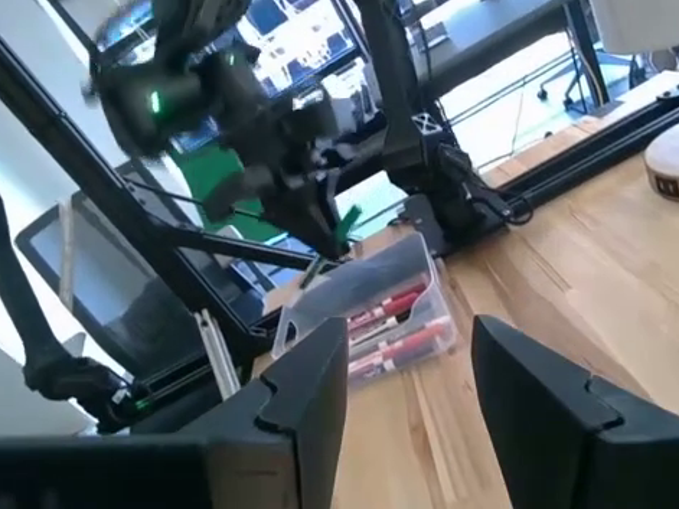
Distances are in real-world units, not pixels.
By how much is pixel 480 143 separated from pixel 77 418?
3204 millimetres

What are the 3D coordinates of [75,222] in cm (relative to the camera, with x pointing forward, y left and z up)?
(161.3, 87.9, 10.6)

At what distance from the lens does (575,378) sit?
7.0 centimetres

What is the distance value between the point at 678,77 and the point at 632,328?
474 mm

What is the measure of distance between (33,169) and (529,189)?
316.6 centimetres

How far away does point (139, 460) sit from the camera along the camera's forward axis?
0.120 feet

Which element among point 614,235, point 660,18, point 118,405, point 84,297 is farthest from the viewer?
point 84,297

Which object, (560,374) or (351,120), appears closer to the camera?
(560,374)

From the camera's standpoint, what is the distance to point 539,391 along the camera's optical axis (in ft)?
0.23

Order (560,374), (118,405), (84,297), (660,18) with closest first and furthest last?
(560,374) → (660,18) → (118,405) → (84,297)

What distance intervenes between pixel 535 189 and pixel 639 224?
0.514 ft

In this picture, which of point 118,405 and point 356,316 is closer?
point 356,316

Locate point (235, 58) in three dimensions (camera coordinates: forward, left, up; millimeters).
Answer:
(392, 85, 163)

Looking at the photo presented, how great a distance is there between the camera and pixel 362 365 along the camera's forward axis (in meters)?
0.52

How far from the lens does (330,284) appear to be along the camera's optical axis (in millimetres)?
648

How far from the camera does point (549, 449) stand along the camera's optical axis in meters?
0.07

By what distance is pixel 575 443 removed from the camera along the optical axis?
2.34 inches

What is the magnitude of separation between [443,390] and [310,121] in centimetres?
28.0

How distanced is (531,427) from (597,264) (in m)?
0.46

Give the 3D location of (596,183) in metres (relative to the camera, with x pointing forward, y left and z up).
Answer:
(0.577, -0.330, 0.091)

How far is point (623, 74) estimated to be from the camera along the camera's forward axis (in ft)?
8.23

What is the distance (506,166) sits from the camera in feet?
2.37
